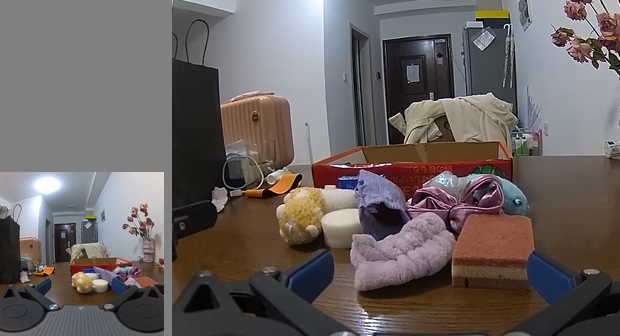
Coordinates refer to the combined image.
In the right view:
What's the straight distance from the open red cardboard box seen at (x=415, y=166) over to the layered pink sponge seen at (x=495, y=250) (mm)? A rough figure will do. Reply in plain English.
They're about 231 mm apart.

